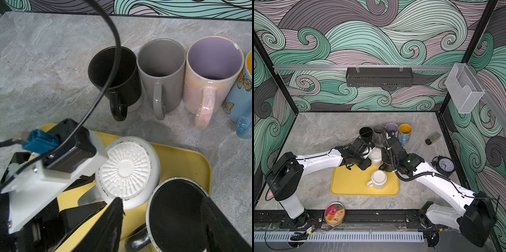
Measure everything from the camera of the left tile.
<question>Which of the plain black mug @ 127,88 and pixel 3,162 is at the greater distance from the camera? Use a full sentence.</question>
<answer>Of the plain black mug @ 127,88 and pixel 3,162, the camera is farther from pixel 3,162.</answer>
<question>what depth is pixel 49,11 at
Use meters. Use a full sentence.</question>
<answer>Pixel 49,11 appears at a camera distance of 0.610 meters.</answer>
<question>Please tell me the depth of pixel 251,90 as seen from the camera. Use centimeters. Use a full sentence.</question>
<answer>The z-distance from the camera to pixel 251,90 is 16.8 centimeters.</answer>
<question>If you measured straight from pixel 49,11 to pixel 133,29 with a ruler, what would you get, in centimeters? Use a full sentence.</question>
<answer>As the crow flies, pixel 49,11 to pixel 133,29 is 36.7 centimeters.</answer>
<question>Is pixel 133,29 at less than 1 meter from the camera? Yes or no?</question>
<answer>yes</answer>
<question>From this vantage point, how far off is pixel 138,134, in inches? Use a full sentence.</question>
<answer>The camera sees pixel 138,134 at a depth of 12.2 inches.</answer>
